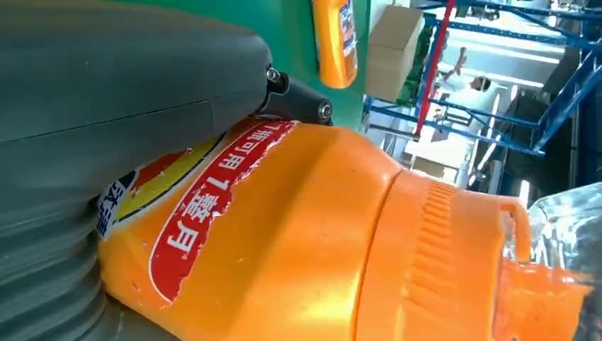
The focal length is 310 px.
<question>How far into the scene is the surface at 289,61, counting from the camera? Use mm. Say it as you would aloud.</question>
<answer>five hundred eight millimetres</answer>
